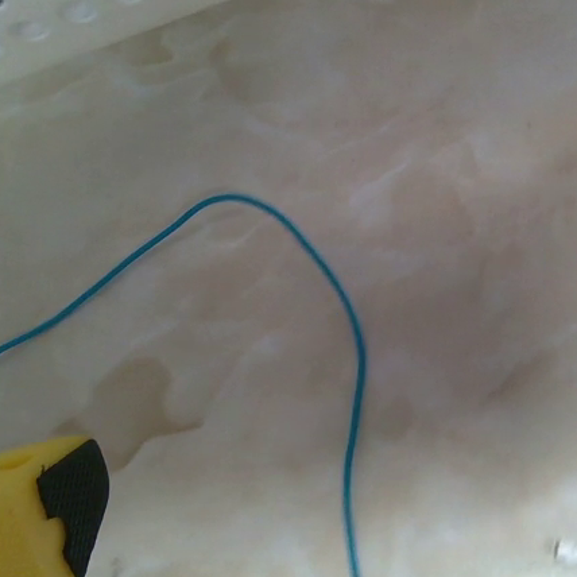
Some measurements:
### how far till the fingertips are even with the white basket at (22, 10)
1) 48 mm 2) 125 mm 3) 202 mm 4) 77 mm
4)

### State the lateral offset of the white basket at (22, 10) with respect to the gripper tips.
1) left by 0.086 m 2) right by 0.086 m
1)

